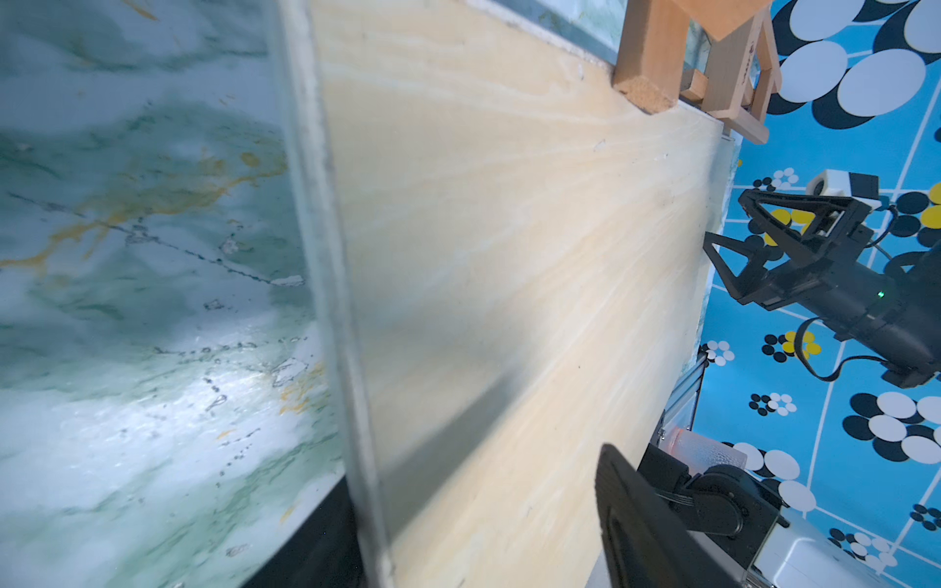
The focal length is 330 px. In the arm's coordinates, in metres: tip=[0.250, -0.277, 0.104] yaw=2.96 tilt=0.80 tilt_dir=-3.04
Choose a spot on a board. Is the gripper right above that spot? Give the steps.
Board: at (507, 209)
Where the gripper would land: (463, 443)
Offset right in the image ≈ 0.014 m
Offset up in the image ≈ 0.067 m
Image right, in the arm's axes = (cos(yaw), sin(yaw)) = (cos(2.96), sin(2.96)) = (-0.984, 0.181)
Image up, in the arm's axes = (-sin(yaw), cos(yaw)) = (-0.181, -0.984)
Move = offset right × image right + offset up × image up = 0.014 × (-0.984, 0.181) + 0.067 × (-0.181, -0.984) = (-0.026, -0.063) m
Goal = tip + move = (0.250, -0.277) + (-0.026, -0.063) = (0.224, -0.340) m
Distance to move = √((-0.026)² + (-0.063)²) = 0.068 m
Lined up (within 0.02 m)? 0.068 ≥ 0.02, so no
